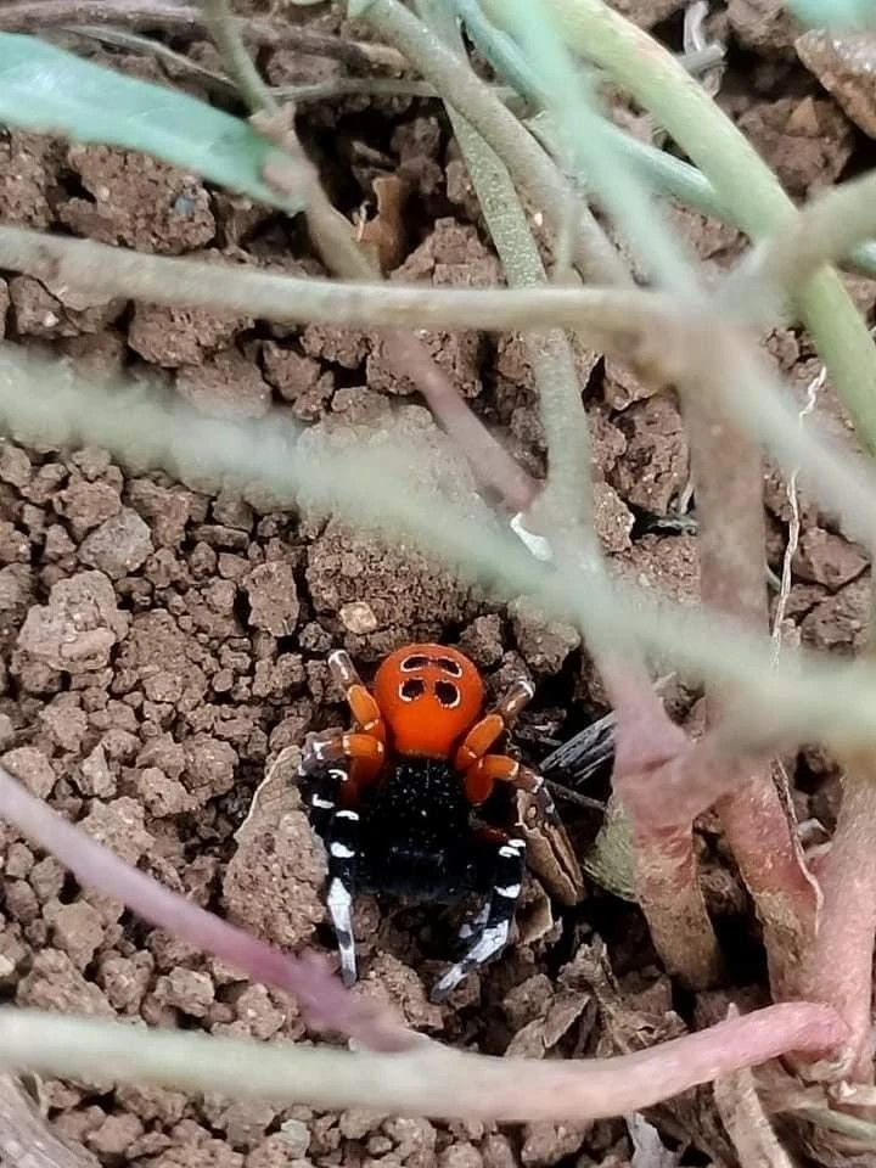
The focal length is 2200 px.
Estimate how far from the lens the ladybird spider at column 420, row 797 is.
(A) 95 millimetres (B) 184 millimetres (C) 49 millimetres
A
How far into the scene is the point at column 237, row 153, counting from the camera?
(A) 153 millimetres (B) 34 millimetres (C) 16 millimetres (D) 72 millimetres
D
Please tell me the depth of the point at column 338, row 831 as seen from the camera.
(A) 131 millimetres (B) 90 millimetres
B
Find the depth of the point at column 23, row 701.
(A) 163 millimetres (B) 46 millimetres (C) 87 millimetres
C
